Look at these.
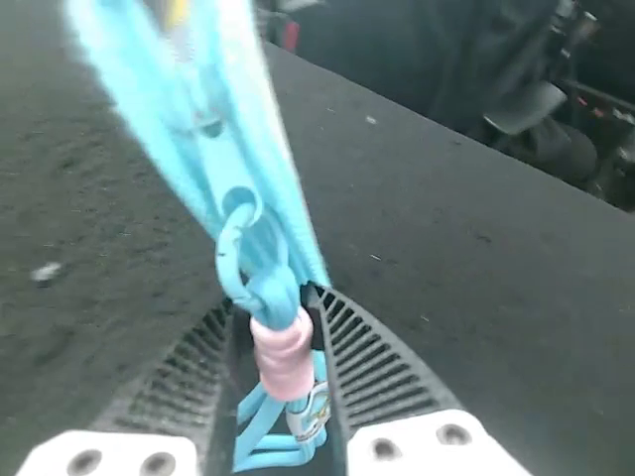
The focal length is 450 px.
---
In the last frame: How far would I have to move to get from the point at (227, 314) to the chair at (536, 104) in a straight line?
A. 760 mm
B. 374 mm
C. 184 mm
A. 760 mm
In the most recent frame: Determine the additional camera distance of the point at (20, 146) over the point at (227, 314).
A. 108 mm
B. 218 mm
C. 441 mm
B. 218 mm
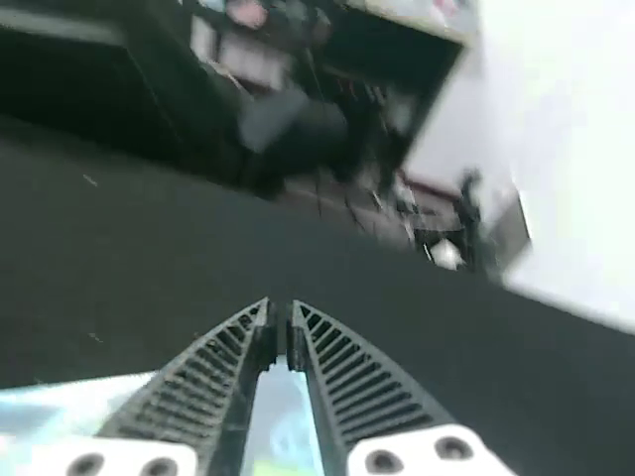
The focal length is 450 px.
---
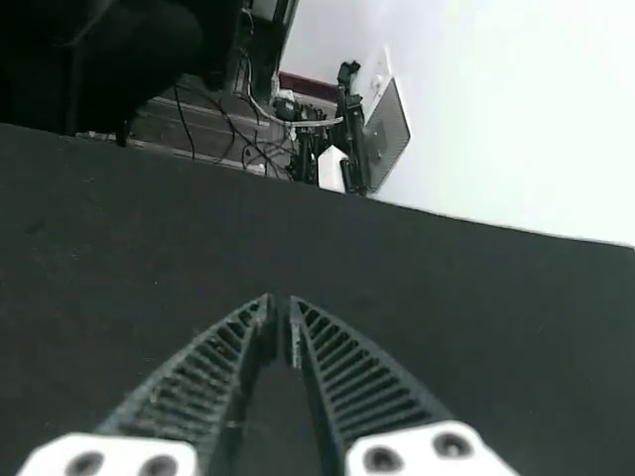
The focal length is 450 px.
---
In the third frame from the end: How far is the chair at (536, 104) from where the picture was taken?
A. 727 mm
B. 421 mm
A. 727 mm
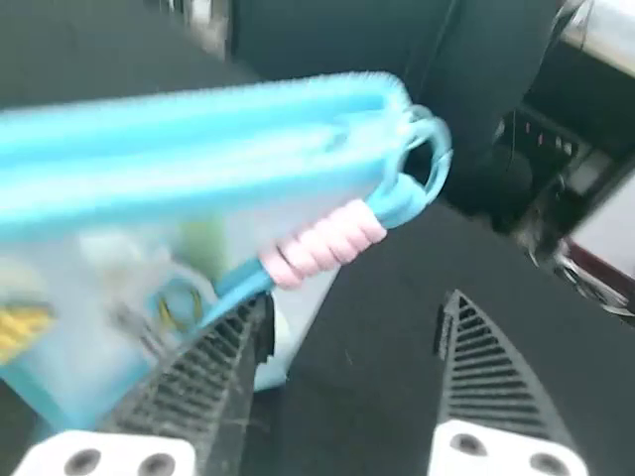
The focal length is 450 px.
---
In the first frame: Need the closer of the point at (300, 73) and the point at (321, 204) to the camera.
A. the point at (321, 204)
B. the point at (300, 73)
A. the point at (321, 204)
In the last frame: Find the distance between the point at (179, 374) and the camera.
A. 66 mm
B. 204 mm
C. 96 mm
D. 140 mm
C. 96 mm
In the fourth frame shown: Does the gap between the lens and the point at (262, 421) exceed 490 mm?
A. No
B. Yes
A. No
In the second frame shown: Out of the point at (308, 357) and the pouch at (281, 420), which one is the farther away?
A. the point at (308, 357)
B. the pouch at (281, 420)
B. the pouch at (281, 420)
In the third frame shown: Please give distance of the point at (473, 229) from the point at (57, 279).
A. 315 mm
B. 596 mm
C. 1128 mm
A. 315 mm
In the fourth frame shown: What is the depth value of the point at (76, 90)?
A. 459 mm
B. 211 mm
A. 459 mm
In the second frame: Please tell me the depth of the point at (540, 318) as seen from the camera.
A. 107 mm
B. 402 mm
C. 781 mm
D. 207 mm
B. 402 mm
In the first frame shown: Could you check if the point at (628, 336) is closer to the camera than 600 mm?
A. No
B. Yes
B. Yes
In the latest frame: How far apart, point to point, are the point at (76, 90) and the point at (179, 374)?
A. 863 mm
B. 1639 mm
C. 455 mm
C. 455 mm
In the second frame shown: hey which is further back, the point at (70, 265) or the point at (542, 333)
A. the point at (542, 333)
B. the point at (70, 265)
A. the point at (542, 333)
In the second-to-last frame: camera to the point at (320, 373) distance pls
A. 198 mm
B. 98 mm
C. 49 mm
B. 98 mm
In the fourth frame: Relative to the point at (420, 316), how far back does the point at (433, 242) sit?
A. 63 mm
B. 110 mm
A. 63 mm
